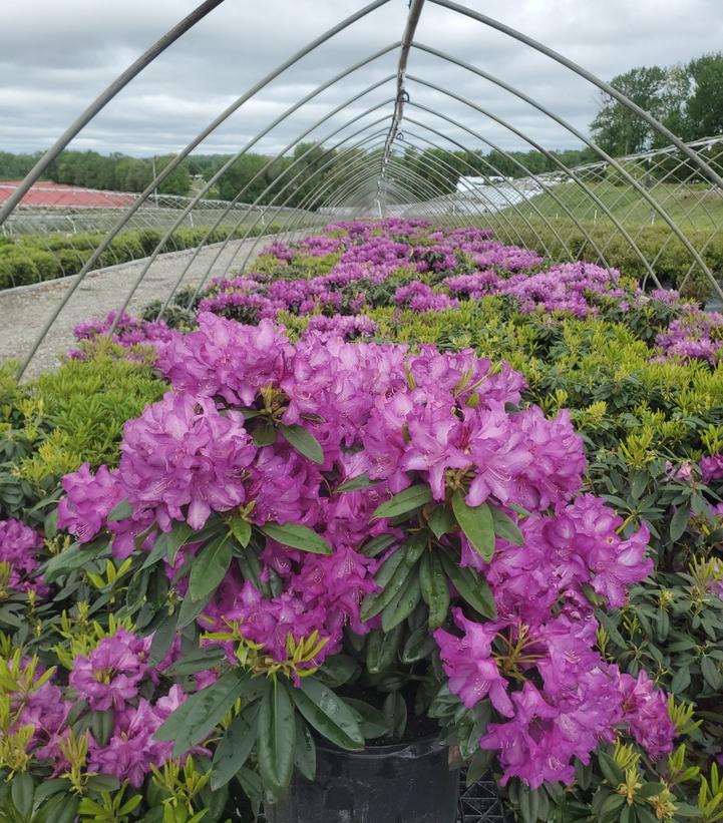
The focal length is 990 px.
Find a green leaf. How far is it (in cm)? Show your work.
Position in the image: (276, 738)
Edge pixels: (276, 796), (277, 680)
Size in pixels = √((277 - 276)² + (796 - 680)²) = 116 px
Physical size ≈ 13.5 cm
Distance from the camera = focal length × physical size / size in pixels = 990 × 13.5 / 116 = 115.2 cm
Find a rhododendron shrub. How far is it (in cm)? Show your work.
Position in the image: (340, 567)
Edge pixels: (49, 562), (646, 572)
Size in pixels = √((646 - 49)² + (572 - 562)²) = 597 px
Physical size ≈ 73.8 cm
Distance from the camera = focal length × physical size / size in pixels = 990 × 73.8 / 597 = 122.4 cm
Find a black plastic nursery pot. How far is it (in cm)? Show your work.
Position in the image: (375, 786)
Edge pixels: (267, 806), (457, 776)
Size in pixels = √((457 - 267)² + (806 - 776)²) = 192 px
Physical size ≈ 27.0 cm
Distance from the camera = focal length × physical size / size in pixels = 990 × 27.0 / 192 = 139.2 cm
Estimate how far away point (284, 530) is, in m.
1.195
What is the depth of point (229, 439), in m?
1.156
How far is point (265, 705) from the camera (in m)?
1.181
